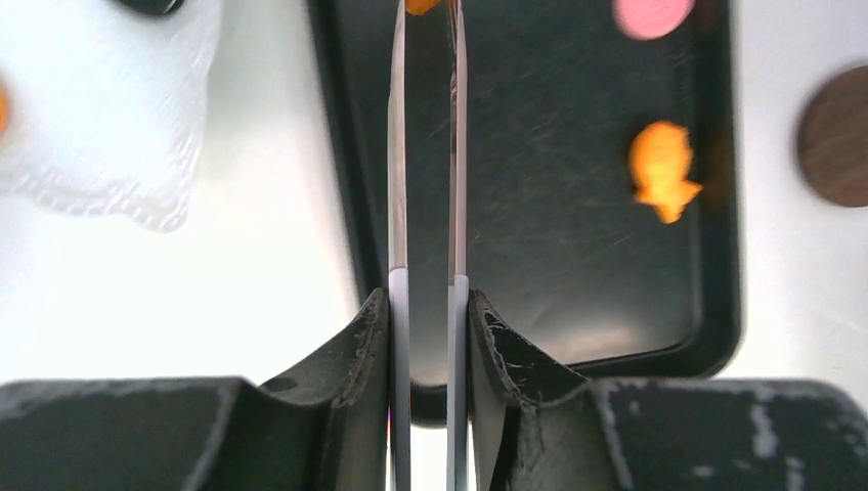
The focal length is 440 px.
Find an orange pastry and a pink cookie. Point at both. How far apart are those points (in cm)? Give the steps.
Orange pastry: at (661, 153), depth ~ 26.6 cm
Pink cookie: at (649, 19), depth ~ 26.2 cm
Gap in the image plane ~ 8.0 cm
Depth gap = 26.6 - 26.2 = 0.4 cm
Distance = sqrt(gap in the image plane**2 + depth gap**2) = sqrt(8.0**2 + 0.4**2) = 8.0 cm
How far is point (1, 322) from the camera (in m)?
0.28
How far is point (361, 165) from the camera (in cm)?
27.5
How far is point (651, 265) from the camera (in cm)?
29.6
